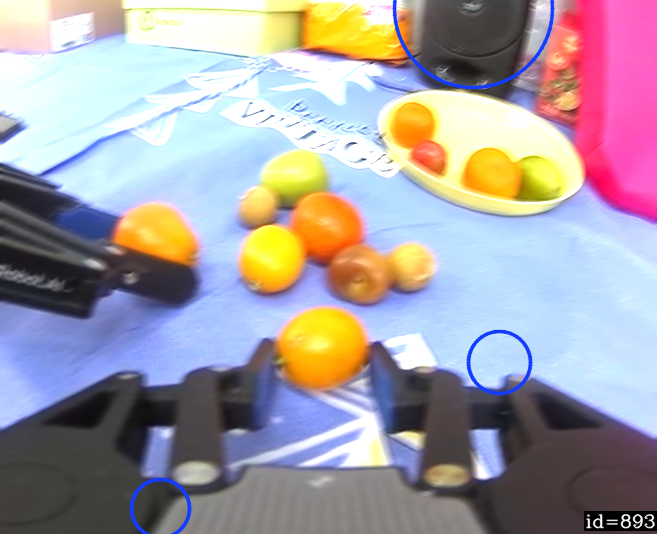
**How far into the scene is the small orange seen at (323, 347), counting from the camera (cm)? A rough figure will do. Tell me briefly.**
Depth: 13 cm.

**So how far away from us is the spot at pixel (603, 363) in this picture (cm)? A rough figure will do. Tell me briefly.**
Maybe 20 cm.

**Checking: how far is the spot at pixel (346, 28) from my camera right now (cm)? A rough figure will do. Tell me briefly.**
About 51 cm from the camera.

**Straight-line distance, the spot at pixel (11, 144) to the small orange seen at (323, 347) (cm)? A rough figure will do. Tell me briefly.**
~40 cm

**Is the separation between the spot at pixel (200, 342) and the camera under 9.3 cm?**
No.

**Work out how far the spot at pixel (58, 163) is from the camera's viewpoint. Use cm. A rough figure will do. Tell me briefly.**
Looks like 31 cm.

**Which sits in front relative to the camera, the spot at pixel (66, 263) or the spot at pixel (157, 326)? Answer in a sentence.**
I'd say the spot at pixel (66, 263).

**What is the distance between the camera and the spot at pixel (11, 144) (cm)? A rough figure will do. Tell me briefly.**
Close to 33 cm.

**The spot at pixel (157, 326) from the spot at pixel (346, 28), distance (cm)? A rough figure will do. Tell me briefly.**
approx 48 cm

